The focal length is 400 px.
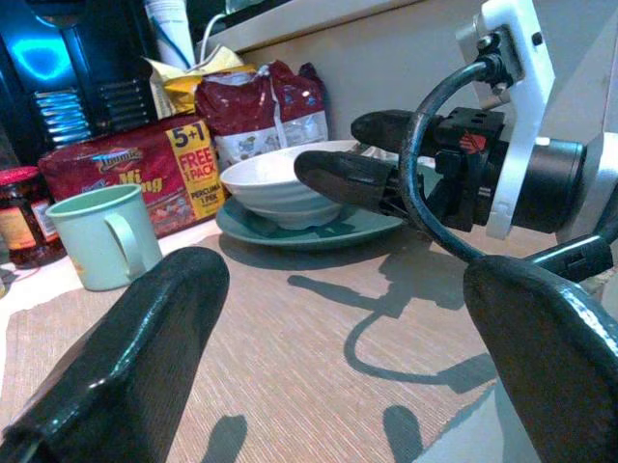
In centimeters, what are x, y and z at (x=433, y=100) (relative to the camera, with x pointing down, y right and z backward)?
(-4.7, 4.4, -14.0)

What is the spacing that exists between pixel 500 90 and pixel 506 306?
0.113m

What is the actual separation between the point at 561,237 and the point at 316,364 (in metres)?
0.141

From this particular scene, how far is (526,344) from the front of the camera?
0.077 meters

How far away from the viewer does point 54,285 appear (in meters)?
0.386

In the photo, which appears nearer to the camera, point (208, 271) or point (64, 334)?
point (208, 271)

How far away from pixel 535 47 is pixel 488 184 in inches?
2.32

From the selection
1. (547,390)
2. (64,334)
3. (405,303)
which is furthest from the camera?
(64,334)

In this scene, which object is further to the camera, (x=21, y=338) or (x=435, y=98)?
(x=21, y=338)

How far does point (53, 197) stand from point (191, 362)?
1.367ft

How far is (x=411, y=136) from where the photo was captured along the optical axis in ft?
0.452

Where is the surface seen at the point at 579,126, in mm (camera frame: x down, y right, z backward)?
(-85, 215, -311)

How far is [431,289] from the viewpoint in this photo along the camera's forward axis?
0.273 metres

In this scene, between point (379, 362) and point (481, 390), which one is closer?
point (481, 390)

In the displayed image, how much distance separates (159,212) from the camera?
0.454 m

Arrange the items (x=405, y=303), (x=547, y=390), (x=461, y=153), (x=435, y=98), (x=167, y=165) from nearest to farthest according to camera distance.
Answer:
(x=547, y=390) < (x=435, y=98) < (x=461, y=153) < (x=405, y=303) < (x=167, y=165)

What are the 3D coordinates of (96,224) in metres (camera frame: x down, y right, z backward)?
(-0.007, -0.182, -0.330)

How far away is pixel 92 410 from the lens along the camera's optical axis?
0.054 meters

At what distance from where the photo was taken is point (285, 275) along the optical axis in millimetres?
325

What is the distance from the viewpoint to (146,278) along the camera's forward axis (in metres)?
0.077

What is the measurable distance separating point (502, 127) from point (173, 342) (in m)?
0.177

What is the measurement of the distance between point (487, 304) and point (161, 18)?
688 mm

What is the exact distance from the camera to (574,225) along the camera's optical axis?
0.549ft
